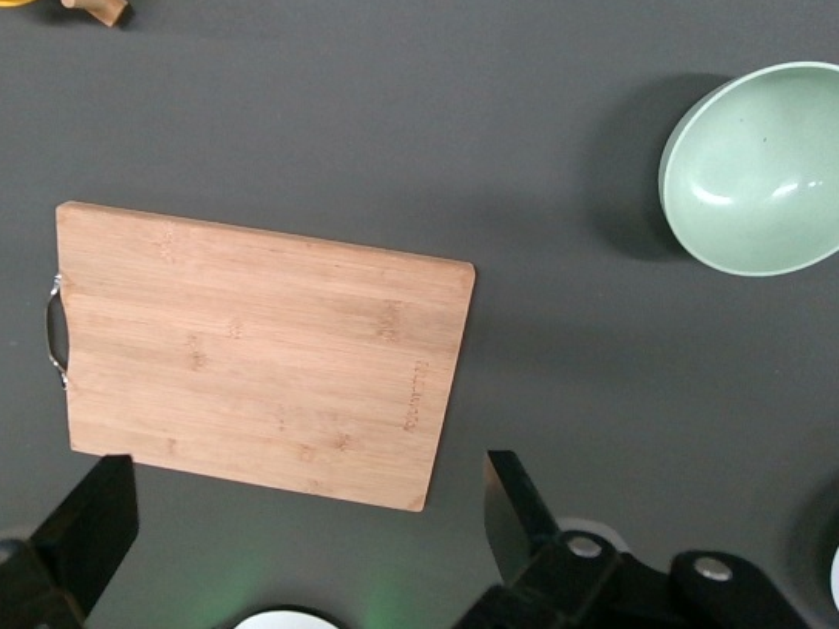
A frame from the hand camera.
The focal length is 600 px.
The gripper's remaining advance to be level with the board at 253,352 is 326 millimetres.
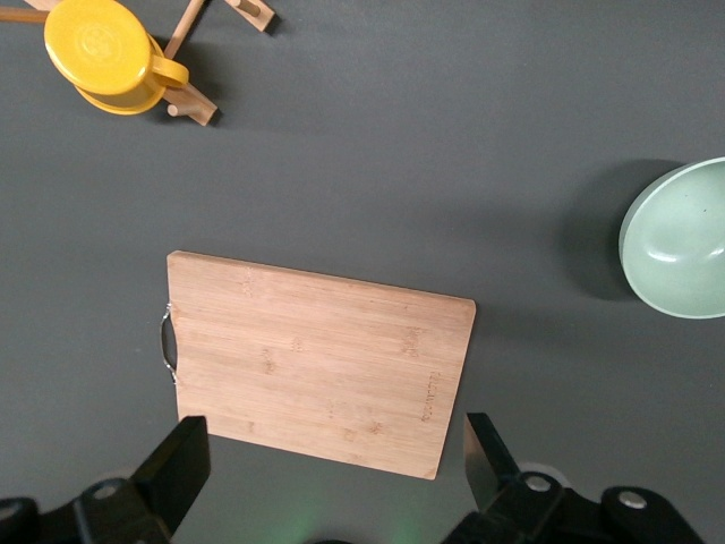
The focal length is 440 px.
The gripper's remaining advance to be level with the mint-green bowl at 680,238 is 233 millimetres.
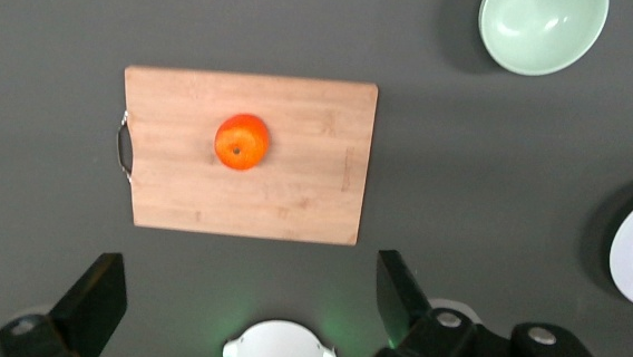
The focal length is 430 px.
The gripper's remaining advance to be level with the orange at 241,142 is 359 millimetres.
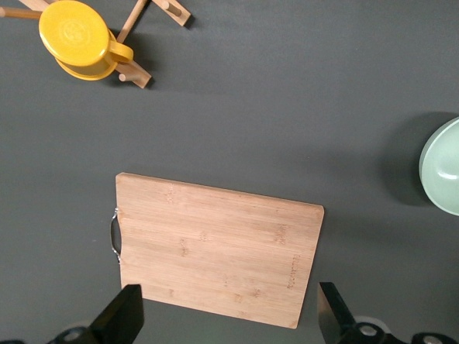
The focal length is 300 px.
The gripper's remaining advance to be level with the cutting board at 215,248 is 325 millimetres.
